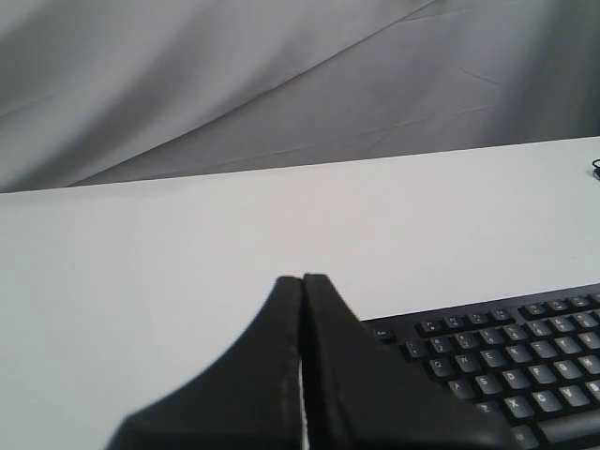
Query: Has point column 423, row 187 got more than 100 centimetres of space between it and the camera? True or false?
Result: False.
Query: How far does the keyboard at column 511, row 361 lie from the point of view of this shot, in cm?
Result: 32 centimetres.
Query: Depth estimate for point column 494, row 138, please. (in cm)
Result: 108 centimetres.
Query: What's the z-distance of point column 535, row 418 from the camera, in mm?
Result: 289 millimetres.
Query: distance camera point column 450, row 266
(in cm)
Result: 45 centimetres.
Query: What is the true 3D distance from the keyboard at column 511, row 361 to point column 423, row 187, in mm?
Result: 286 millimetres.
